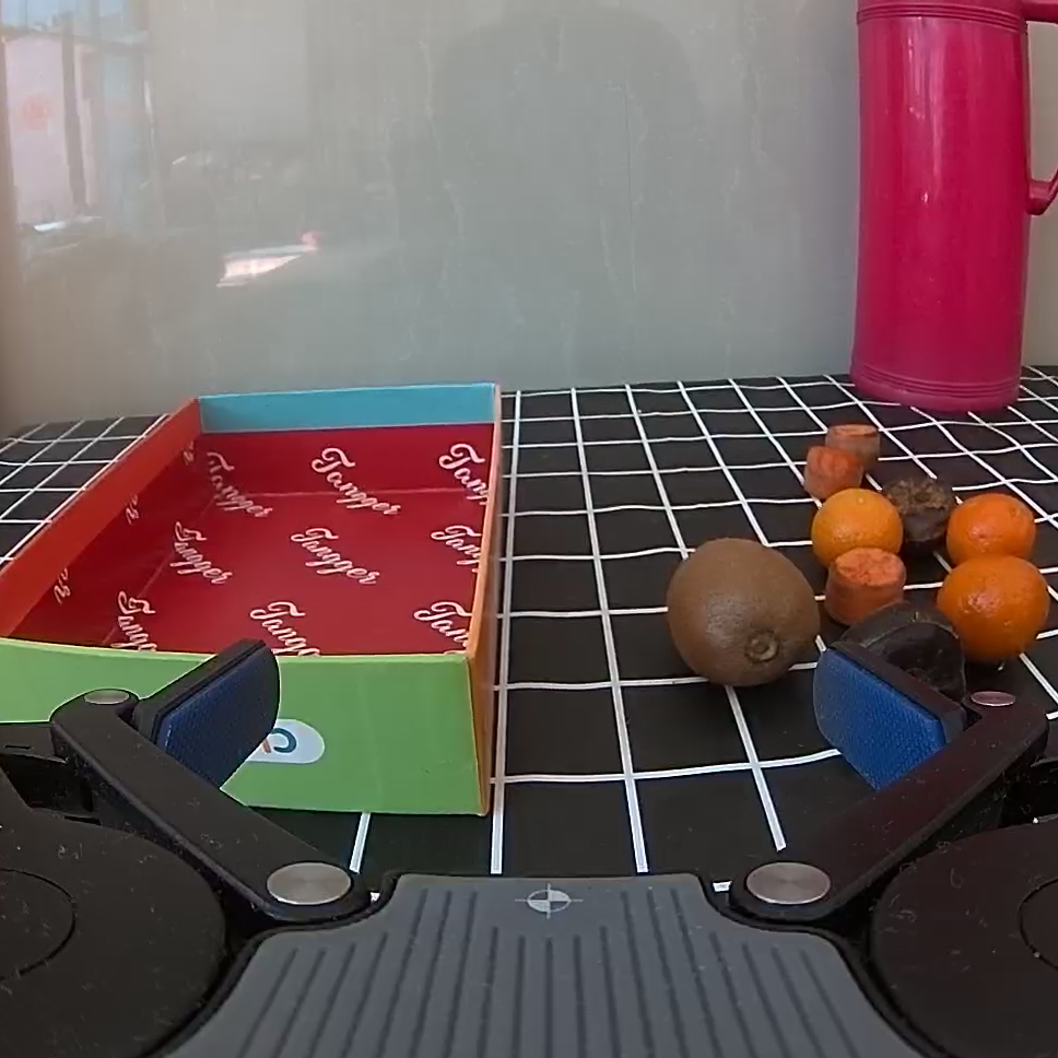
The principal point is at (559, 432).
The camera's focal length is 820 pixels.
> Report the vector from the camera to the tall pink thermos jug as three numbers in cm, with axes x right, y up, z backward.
(26.3, 17.2, -47.5)
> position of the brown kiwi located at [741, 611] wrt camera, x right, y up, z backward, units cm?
(6.0, -5.0, -24.9)
